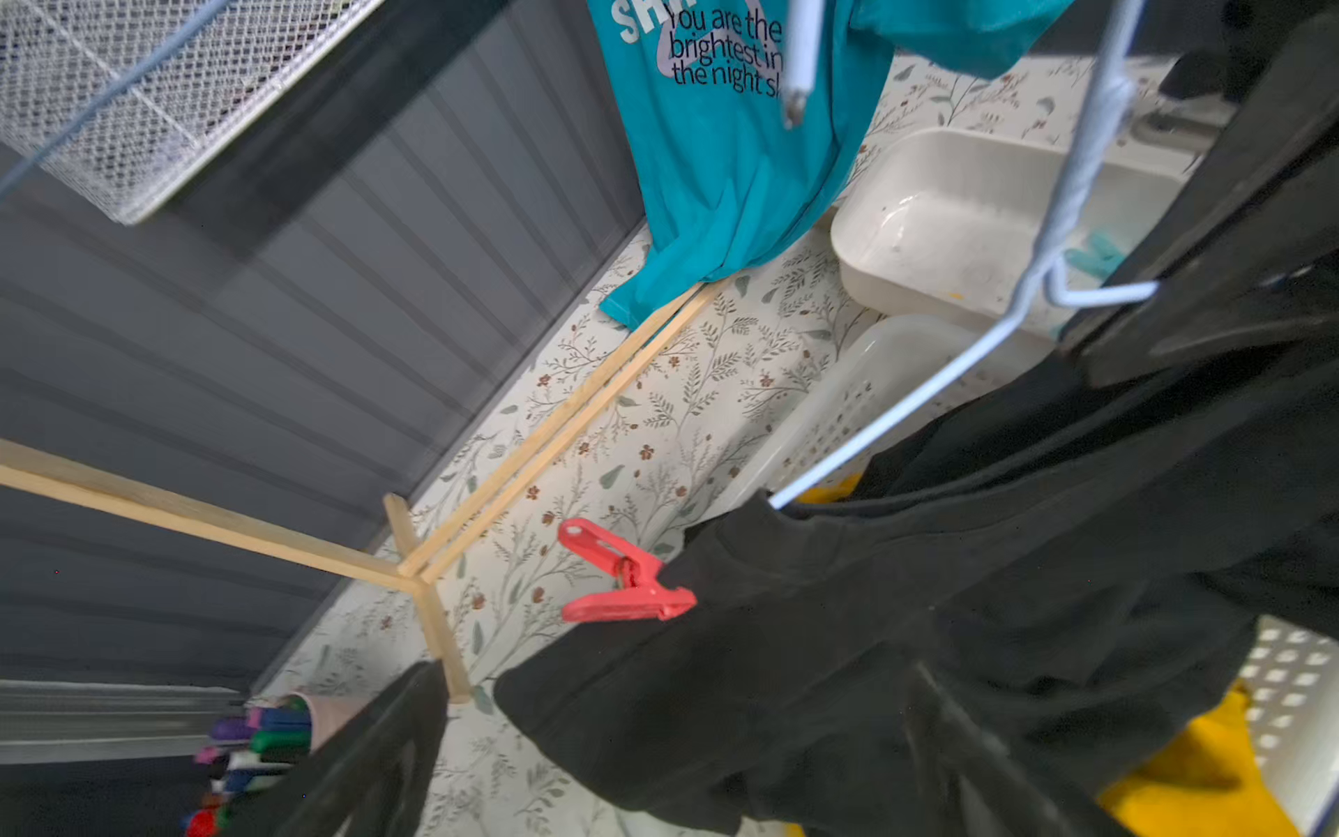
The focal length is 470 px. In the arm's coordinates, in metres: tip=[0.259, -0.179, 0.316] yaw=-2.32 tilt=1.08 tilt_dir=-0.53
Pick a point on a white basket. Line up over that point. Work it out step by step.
White basket: pixel (225, 71)
Going straight down, the gripper lands at: (782, 708)
Gap right in the picture ≈ -0.256 m
Gap up in the picture ≈ 0.309 m
Picture right, in the arm's axes = (cos(yaw), sin(yaw)) = (cos(-2.32), sin(-2.32)) = (-0.681, -0.732)
Picture up, in the arm's axes = (-sin(yaw), cos(yaw)) = (0.732, -0.681)
Move = gap right × picture right + gap up × picture up = -0.256 × (-0.681, -0.732) + 0.309 × (0.732, -0.681) = (0.401, -0.023) m
Goal = tip + move = (0.259, -0.179) + (0.401, -0.023) = (0.660, -0.202) m
Distance to move = √(0.401² + (-0.023)²) = 0.402 m
Lined up to begin with (within 0.02 m)? 0.402 ≥ 0.02, so no
